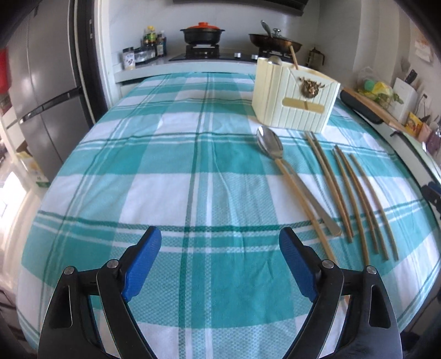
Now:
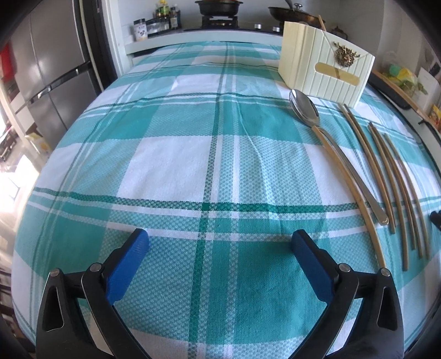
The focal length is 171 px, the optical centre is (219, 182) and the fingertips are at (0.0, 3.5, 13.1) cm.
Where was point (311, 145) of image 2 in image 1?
[273, 176]
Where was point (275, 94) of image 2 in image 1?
[246, 130]
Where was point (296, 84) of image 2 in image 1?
[266, 119]
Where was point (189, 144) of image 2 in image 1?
[174, 180]
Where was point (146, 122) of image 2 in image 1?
[138, 160]
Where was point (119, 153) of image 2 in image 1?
[117, 186]
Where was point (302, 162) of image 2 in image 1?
[263, 191]
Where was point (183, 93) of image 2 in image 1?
[168, 133]
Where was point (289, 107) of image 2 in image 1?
[256, 143]
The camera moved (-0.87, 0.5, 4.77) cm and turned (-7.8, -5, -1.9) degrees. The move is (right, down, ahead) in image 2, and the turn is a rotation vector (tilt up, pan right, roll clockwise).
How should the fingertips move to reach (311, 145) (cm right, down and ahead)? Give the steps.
Match in image 1: (273, 176)
Lens distortion: too large to triangulate
Depth ≈ 16.3 cm
Right of the camera ≈ 10.1 cm
Down from the camera ≈ -4.0 cm
Offset = (right, down, depth) - fingertips = (10.1, -4.0, 16.3) - (0.0, 3.5, 13.1) = (10.1, -7.5, 3.2) cm
Would closing now pinch that exact spot? no
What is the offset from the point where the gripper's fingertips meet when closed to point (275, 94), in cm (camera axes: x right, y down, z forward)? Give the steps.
Match in image 1: (246, 130)
Lens distortion: too large to triangulate
Depth ≈ 22.8 cm
Right of the camera ≈ 8.7 cm
Down from the camera ≈ -13.6 cm
Offset = (right, down, depth) - fingertips = (8.7, -13.6, 22.8) - (0.0, 3.5, 13.1) = (8.7, -17.1, 9.7) cm
Would closing now pinch that exact spot? no
